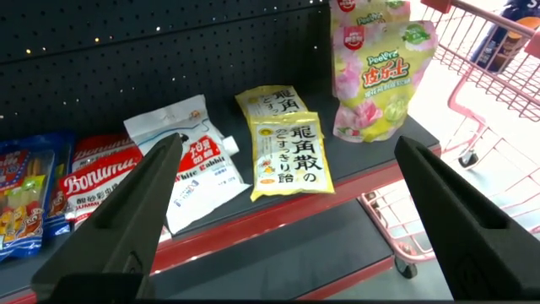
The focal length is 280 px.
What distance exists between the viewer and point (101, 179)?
1.386 feet

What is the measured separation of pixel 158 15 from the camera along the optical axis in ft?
1.536

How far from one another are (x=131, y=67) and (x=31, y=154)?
0.224 m

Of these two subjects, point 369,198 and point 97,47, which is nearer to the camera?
point 97,47

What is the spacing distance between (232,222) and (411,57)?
1.283 ft

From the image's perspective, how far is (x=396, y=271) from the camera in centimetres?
86.0

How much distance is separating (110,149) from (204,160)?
0.191 m

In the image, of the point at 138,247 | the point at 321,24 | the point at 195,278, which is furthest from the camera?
the point at 195,278

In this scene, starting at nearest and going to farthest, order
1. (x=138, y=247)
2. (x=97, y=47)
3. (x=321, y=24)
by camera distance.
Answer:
(x=138, y=247), (x=97, y=47), (x=321, y=24)

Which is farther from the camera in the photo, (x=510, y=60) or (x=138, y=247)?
(x=510, y=60)

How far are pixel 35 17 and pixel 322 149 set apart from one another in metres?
0.490

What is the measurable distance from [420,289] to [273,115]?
71.5cm

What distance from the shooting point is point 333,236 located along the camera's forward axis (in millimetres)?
833

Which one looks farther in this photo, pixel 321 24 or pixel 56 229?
pixel 321 24

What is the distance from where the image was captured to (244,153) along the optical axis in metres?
0.506

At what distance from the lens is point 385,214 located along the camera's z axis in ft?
2.926

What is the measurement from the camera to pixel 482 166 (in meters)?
1.205

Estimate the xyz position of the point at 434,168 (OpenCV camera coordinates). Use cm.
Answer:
(6.4, 0.4, 10.6)

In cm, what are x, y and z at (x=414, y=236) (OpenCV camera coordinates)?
(46.6, 25.0, 88.1)

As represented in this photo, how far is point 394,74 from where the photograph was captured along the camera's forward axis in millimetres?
460

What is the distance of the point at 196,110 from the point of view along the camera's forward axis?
1.696 ft

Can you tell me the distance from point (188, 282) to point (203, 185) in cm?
44.4

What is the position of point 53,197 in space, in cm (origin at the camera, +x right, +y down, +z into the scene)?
(-34.1, 6.2, 43.6)
